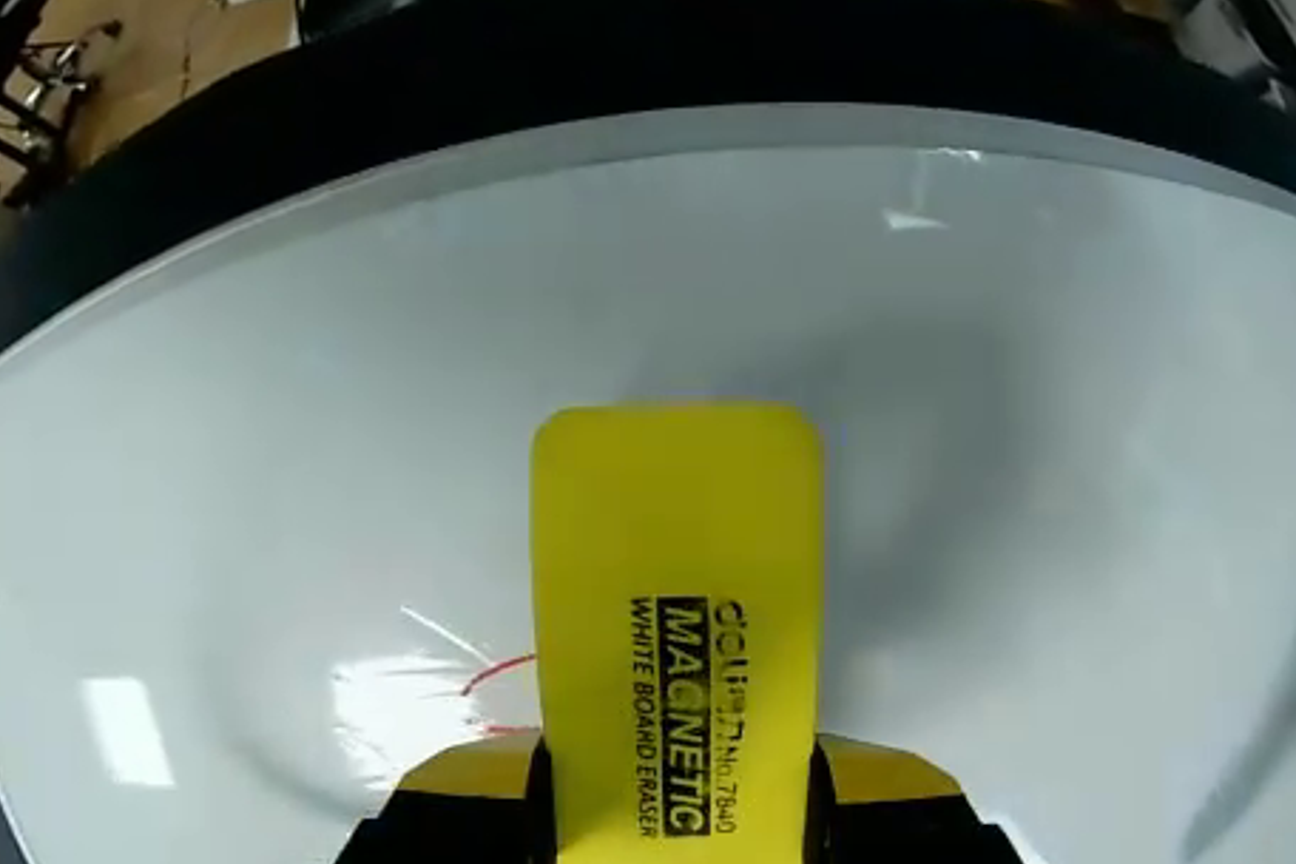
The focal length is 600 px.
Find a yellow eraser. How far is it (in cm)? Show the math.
Location: (675, 513)
Edge pixels: (538, 679), (814, 679)
Size in the image = 814 − 538 = 276 px
Actual size ≈ 4.4 cm
Distance = focal length × actual size / size in the image = 600 × 4.4 / 276 = 9.6 cm
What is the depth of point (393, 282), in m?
0.14
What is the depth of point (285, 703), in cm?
14.2
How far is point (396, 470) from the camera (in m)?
0.14
